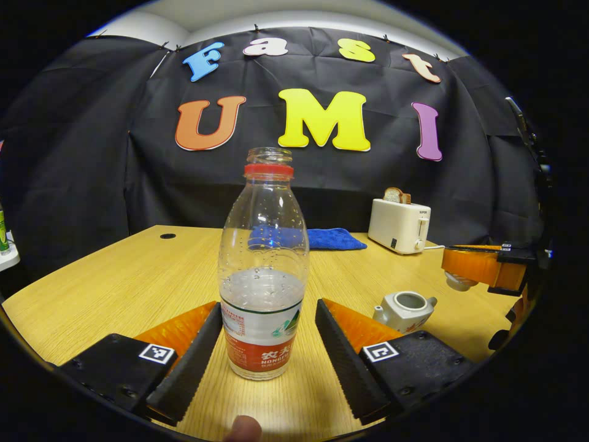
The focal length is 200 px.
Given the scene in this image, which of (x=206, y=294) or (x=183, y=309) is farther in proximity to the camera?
(x=206, y=294)

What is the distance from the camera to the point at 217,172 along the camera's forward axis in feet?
2.123

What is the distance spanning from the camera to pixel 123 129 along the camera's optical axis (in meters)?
0.522

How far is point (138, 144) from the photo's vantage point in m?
0.592

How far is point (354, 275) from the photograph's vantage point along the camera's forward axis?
0.370m

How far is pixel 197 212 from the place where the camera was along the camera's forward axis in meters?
0.675

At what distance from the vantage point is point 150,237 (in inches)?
19.62

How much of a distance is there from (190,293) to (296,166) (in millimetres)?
539

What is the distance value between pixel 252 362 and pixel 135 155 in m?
0.936

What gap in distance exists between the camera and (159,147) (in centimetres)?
61.5

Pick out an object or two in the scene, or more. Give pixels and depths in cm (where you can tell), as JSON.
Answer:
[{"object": "clear water bottle", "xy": [264, 270]}, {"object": "small white teapot", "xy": [405, 309], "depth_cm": 16.6}, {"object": "white teapot lid", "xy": [457, 282]}, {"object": "wooden table", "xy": [126, 289], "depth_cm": 21.6}]

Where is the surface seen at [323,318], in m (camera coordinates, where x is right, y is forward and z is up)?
(0.023, 0.125, -0.079)

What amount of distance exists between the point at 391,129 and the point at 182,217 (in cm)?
92.5

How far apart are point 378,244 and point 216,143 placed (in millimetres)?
692

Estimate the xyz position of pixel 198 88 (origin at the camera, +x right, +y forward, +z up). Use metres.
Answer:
(-0.398, 0.599, 0.679)

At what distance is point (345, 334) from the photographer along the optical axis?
96 millimetres

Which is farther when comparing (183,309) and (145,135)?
(145,135)

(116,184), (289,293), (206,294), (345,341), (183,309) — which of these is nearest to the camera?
(345,341)
